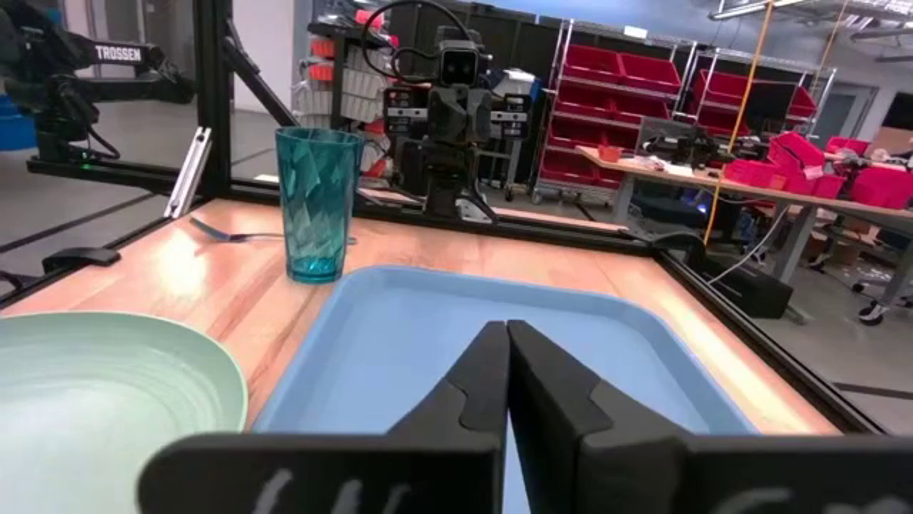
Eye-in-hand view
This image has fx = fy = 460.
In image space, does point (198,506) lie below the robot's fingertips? Yes.
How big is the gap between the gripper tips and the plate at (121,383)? About 32.6 cm.
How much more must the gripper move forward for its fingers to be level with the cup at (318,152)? Something like 35.4 cm.
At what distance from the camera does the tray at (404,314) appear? Looks like 46.2 cm.
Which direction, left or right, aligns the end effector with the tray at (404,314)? Hmm, left.
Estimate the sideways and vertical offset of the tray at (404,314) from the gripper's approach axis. Move the gripper 6.6 cm left and 15.9 cm down.
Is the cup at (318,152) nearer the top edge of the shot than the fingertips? Yes.
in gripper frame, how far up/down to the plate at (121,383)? The gripper should go 13.6 cm down.
